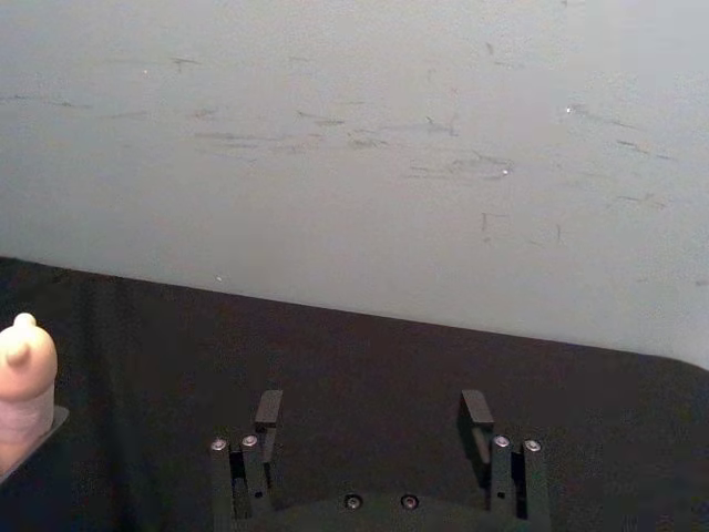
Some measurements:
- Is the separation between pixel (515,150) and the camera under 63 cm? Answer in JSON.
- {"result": true}
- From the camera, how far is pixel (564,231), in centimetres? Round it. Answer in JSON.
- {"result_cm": 37}
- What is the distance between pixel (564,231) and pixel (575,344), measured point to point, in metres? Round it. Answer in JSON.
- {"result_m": 0.12}
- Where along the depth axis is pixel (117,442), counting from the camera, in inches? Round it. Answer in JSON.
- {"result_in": 11}
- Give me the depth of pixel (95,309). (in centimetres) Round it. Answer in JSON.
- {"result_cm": 41}
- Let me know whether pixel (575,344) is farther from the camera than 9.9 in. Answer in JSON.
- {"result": true}
